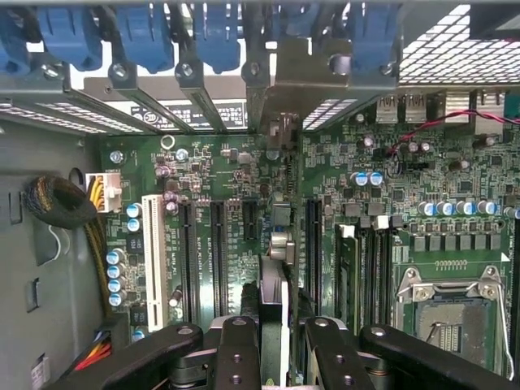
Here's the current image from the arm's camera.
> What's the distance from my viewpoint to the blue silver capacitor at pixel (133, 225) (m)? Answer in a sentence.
The blue silver capacitor at pixel (133, 225) appears at a camera distance of 0.20 meters.
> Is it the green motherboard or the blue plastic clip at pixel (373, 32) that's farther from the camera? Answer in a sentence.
Between the green motherboard and the blue plastic clip at pixel (373, 32), the greater distance from the camera belongs to the green motherboard.
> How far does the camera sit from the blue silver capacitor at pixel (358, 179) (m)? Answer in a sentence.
Along the camera's viewing axis, the blue silver capacitor at pixel (358, 179) is 0.20 meters out.
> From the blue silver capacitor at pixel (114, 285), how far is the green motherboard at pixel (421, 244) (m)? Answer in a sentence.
The blue silver capacitor at pixel (114, 285) and the green motherboard at pixel (421, 244) are 0.20 meters apart.
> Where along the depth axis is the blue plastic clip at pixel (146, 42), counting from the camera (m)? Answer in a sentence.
In camera coordinates, the blue plastic clip at pixel (146, 42) has a depth of 0.08 meters.
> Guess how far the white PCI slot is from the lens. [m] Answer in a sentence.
The image puts the white PCI slot at a depth of 0.20 meters.
